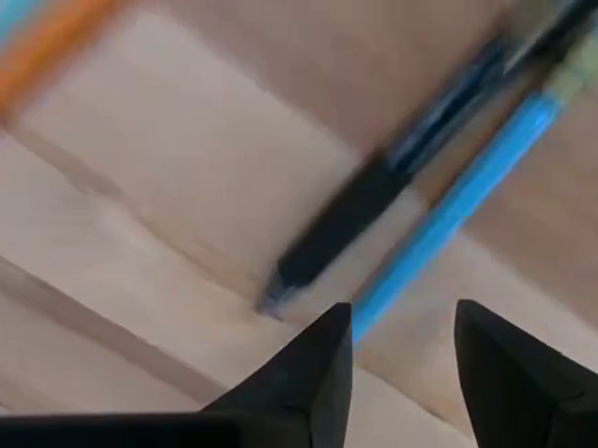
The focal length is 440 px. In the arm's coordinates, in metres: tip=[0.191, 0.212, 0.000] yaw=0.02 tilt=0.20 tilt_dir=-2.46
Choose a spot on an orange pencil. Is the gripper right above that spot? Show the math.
Orange pencil: pixel (2, 73)
Spot straight below the gripper: (405, 297)
Offset right in the image ≈ -0.097 m
Offset up in the image ≈ 0.056 m
Image right, in the arm's axes = (cos(yaw), sin(yaw)) = (cos(0.02), sin(0.02)) = (1.000, 0.020)
Image up, in the arm's axes = (-sin(yaw), cos(yaw)) = (-0.020, 1.000)
Move = offset right × image right + offset up × image up = -0.097 × (1.000, 0.020) + 0.056 × (-0.020, 1.000) = (-0.098, 0.054) m
New position = tip + move = (0.191, 0.212) + (-0.098, 0.054) = (0.093, 0.266) m
Distance to move = √((-0.098)² + 0.054²) = 0.112 m
Lined up (within 0.02 m)? 0.112 ≥ 0.02, so no
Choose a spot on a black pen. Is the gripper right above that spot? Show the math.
Black pen: pixel (420, 155)
Spot straight below the gripper: (405, 297)
Offset right in the image ≈ 0.002 m
Offset up in the image ≈ 0.039 m
Image right, in the arm's axes = (cos(yaw), sin(yaw)) = (cos(0.02), sin(0.02)) = (1.000, 0.020)
Image up, in the arm's axes = (-sin(yaw), cos(yaw)) = (-0.020, 1.000)
Move = offset right × image right + offset up × image up = 0.002 × (1.000, 0.020) + 0.039 × (-0.020, 1.000) = (0.001, 0.039) m
New position = tip + move = (0.191, 0.212) + (0.001, 0.039) = (0.192, 0.251) m
Distance to move = √(0.001² + 0.039²) = 0.039 m
Lined up (within 0.02 m)? 0.039 ≥ 0.02, so no
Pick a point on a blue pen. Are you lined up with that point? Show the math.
Blue pen: pixel (460, 203)
Spot straight below the gripper: (405, 297)
Offset right in the image ≈ 0.012 m
Offset up in the image ≈ 0.029 m
Image right, in the arm's axes = (cos(yaw), sin(yaw)) = (cos(0.02), sin(0.02)) = (1.000, 0.020)
Image up, in the arm's axes = (-sin(yaw), cos(yaw)) = (-0.020, 1.000)
Move = offset right × image right + offset up × image up = 0.012 × (1.000, 0.020) + 0.029 × (-0.020, 1.000) = (0.011, 0.029) m
New position = tip + move = (0.191, 0.212) + (0.011, 0.029) = (0.202, 0.241) m
Distance to move = √(0.011² + 0.029²) = 0.031 m
Lined up (within 0.02 m)? 0.031 ≥ 0.02, so no
